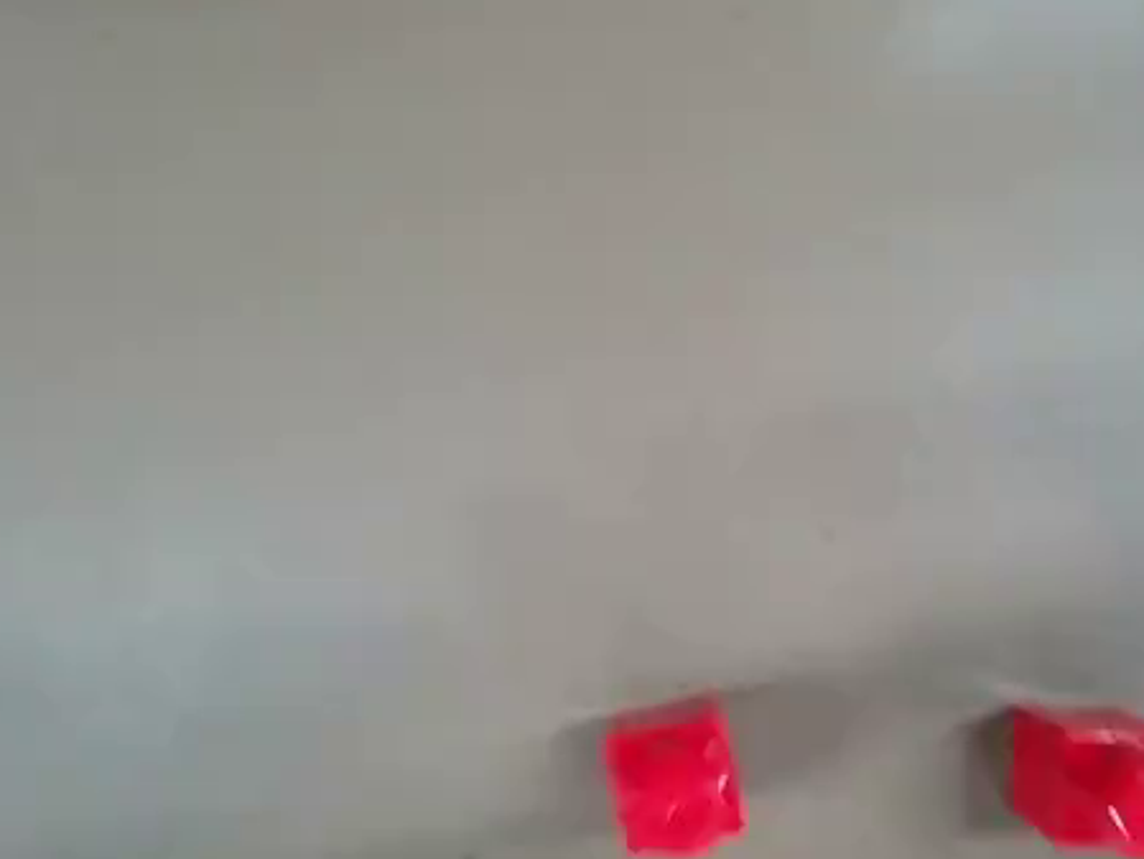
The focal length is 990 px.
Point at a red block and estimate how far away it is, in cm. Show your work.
Location: (673, 771)
Opposite edges: (615, 795), (734, 770)
Size in the image = sqrt((734 - 615)**2 + (795 - 770)**2) = 122 px
Real size ~ 3.3 cm
Distance from the camera = focal length * real size / size in the image = 990 * 3.3 / 122 = 26.8 cm
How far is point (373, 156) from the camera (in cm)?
28.9
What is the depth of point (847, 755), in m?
0.303
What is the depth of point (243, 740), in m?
0.296
